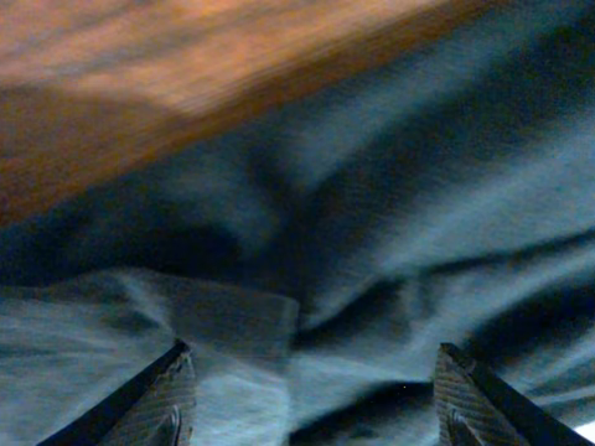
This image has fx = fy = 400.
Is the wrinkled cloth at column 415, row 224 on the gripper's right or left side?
right
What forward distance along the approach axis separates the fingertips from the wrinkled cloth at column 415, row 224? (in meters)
0.018 m
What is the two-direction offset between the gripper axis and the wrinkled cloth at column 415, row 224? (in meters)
right: 0.025 m, up: 0.028 m
